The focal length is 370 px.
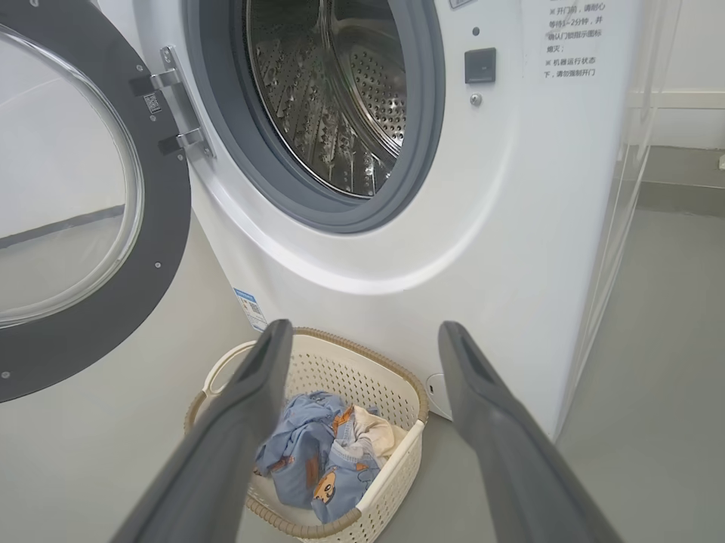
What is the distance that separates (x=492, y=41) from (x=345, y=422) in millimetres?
392

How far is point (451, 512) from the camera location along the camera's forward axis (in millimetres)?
428

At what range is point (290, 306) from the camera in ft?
1.921

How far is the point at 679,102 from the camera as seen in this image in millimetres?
744

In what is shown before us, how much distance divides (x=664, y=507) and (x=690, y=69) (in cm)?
83.5

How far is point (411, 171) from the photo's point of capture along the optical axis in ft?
1.078

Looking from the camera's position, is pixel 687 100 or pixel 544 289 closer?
pixel 544 289

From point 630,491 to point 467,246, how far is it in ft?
1.150

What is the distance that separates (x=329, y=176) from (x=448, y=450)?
0.408m

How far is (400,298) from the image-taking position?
41.3 centimetres

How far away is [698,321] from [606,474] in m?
0.330

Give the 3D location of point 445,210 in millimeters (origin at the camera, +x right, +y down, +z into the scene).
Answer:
(74, -54, 333)

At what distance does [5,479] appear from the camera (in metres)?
0.550

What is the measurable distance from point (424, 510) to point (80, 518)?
470 millimetres

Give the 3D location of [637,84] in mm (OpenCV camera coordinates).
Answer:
(156, -106, 208)

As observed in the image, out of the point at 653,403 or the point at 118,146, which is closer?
the point at 118,146

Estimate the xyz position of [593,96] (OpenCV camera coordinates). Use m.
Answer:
(0.131, -0.100, 0.210)

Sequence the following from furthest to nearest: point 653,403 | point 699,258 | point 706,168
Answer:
1. point 706,168
2. point 699,258
3. point 653,403

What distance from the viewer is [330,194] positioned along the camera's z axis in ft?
1.558

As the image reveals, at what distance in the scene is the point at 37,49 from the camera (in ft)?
1.133

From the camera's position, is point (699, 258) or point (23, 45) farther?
point (699, 258)

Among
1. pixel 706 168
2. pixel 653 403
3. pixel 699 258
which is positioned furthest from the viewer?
pixel 706 168

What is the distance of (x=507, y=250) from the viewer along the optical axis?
29.9cm
